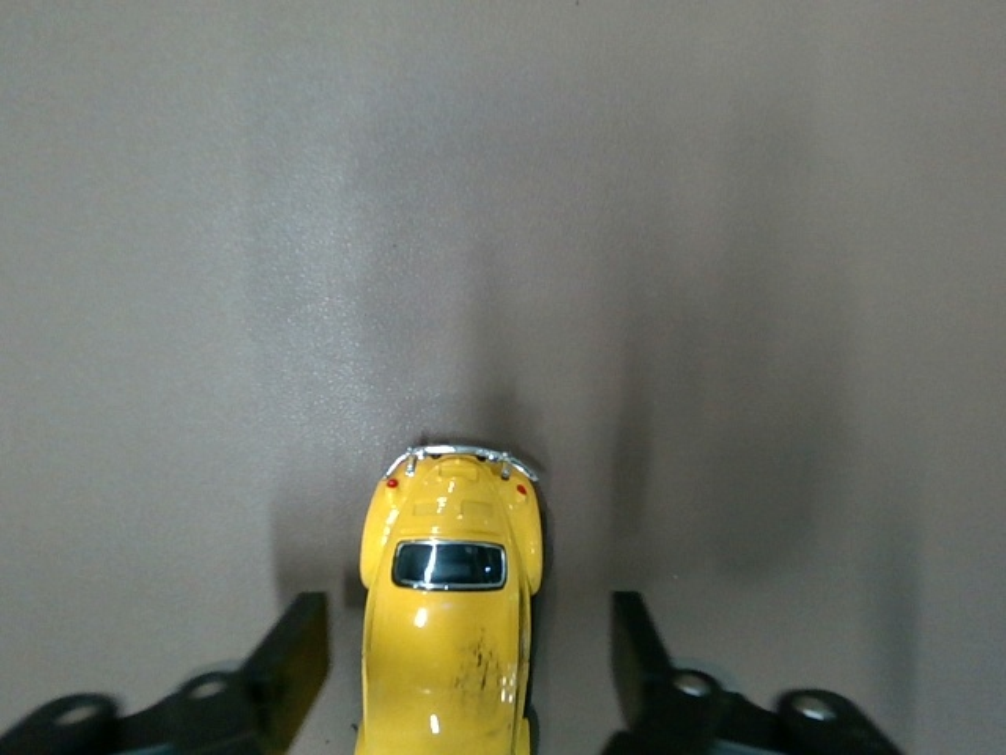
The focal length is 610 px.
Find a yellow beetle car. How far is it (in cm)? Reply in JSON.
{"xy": [451, 530], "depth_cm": 13.7}
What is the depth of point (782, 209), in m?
0.164
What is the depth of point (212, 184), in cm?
15.8
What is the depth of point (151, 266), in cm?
16.0
